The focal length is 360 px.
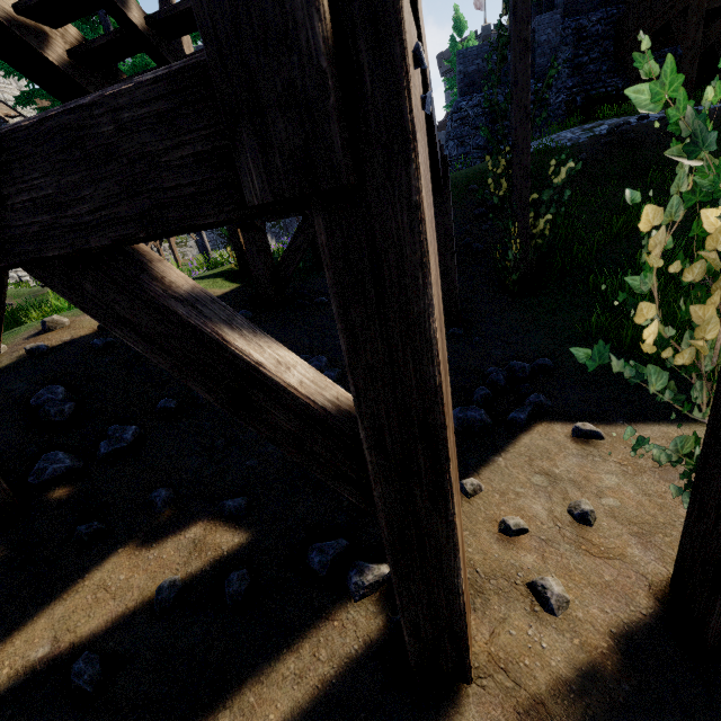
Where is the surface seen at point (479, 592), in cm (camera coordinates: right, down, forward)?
(68, 133, 207)

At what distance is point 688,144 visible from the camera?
1.22 m

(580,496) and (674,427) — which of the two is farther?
(674,427)

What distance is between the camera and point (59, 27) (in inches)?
121

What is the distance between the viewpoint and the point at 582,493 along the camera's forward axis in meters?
2.62

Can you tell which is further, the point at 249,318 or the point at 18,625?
the point at 249,318

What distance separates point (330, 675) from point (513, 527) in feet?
4.47

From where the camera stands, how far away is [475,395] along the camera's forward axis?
12.6 ft

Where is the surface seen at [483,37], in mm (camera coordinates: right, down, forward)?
(19056, -49858, 55688)

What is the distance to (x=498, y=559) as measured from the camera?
2232 millimetres

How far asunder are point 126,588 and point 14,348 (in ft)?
13.8

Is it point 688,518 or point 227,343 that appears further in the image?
point 688,518

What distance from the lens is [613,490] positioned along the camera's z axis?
260cm

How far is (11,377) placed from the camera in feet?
13.0

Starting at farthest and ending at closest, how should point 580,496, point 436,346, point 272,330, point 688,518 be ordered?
1. point 272,330
2. point 580,496
3. point 688,518
4. point 436,346

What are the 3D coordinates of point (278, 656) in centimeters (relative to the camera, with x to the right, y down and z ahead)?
(-42, 153, 187)

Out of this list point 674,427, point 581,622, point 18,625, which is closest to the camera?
point 581,622

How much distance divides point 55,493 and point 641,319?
4.00 meters

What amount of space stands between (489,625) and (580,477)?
55.8 inches

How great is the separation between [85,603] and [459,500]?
2.31 meters

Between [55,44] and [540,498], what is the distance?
5.41 metres

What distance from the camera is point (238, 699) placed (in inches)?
67.6

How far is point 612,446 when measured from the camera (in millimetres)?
3016
